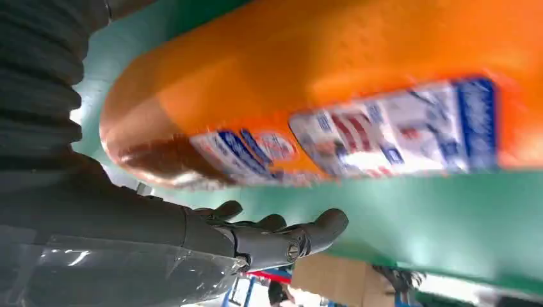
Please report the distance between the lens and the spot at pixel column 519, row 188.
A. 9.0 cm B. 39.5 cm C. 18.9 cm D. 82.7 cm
C
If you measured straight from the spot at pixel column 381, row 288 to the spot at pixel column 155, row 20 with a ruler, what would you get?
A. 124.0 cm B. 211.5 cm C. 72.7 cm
C
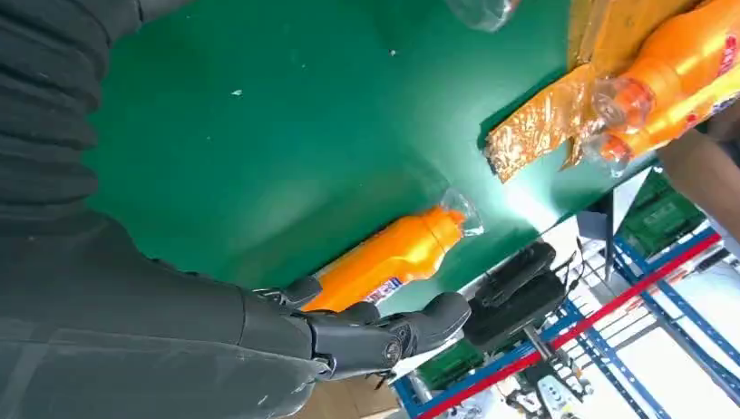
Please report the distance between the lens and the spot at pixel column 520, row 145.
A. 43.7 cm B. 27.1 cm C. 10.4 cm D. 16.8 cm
A
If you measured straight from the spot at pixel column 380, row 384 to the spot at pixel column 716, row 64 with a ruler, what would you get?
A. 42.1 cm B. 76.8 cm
B
